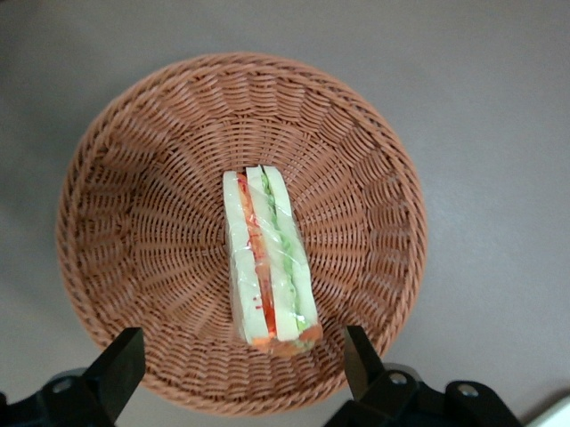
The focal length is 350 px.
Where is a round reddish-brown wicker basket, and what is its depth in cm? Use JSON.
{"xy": [134, 223], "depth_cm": 30.8}
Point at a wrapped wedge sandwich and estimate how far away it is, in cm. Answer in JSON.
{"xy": [268, 268], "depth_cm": 22.5}
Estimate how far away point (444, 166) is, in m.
0.316
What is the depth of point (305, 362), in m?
0.313
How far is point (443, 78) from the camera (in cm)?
30.4
